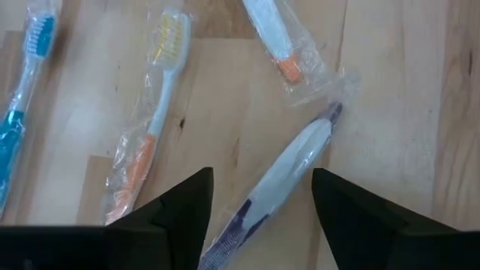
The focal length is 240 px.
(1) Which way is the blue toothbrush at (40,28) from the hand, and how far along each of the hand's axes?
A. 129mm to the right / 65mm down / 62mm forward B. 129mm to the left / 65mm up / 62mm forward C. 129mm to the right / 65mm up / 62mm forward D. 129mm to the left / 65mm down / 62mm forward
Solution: B. 129mm to the left / 65mm up / 62mm forward
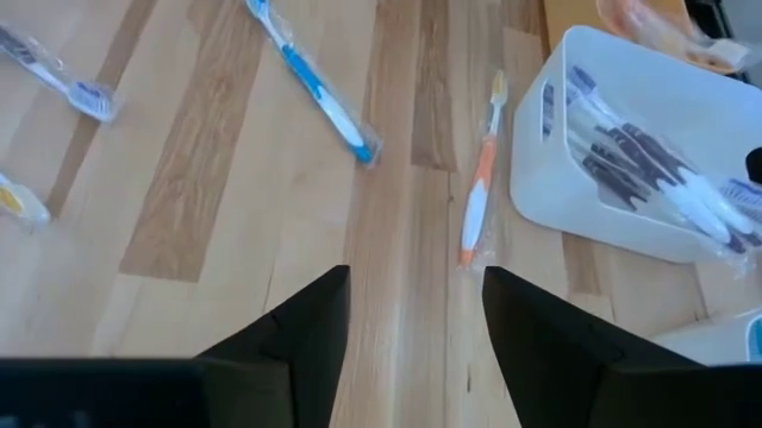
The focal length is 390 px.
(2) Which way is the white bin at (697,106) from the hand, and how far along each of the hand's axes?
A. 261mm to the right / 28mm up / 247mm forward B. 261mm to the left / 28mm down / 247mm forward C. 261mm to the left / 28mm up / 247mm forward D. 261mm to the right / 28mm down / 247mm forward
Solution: A. 261mm to the right / 28mm up / 247mm forward
